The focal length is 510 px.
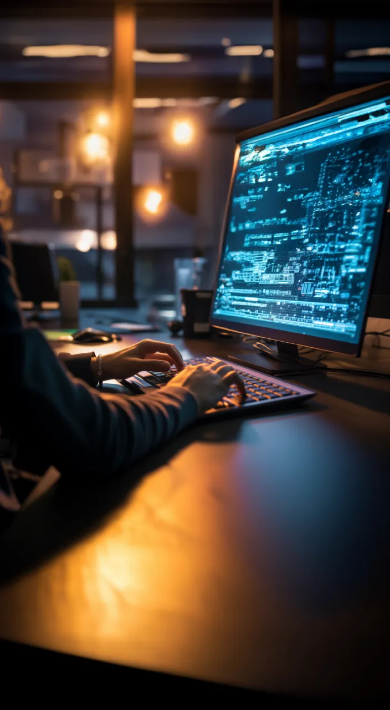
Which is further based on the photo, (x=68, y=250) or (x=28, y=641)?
(x=68, y=250)

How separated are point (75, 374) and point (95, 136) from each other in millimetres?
3117

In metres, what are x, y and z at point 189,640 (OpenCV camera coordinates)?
(0.00, 0.17, 0.31)

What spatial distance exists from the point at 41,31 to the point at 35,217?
95.2 inches

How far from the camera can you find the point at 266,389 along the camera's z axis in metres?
0.84

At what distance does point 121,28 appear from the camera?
3.37 m

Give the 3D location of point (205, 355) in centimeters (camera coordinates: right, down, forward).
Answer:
(3, 0, 129)

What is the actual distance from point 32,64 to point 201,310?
5210 millimetres

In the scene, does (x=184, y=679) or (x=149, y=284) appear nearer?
(x=184, y=679)

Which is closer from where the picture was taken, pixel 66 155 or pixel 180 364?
pixel 180 364

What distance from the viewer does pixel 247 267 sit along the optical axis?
1.16 m

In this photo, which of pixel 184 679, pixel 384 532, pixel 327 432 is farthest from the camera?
pixel 327 432

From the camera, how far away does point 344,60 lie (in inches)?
205

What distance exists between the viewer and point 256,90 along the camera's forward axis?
17.7 ft

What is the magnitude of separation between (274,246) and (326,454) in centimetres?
57

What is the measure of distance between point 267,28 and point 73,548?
5157 mm

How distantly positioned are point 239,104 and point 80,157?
3.16m

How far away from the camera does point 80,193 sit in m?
6.53

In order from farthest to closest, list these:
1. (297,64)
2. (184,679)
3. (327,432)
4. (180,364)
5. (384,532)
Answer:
(297,64) → (180,364) → (327,432) → (384,532) → (184,679)

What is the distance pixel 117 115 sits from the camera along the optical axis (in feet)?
10.8

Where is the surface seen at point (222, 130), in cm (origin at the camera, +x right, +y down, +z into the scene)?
(37, -306, 689)

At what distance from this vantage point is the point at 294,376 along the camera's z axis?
1049 millimetres

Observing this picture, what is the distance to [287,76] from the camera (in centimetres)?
229
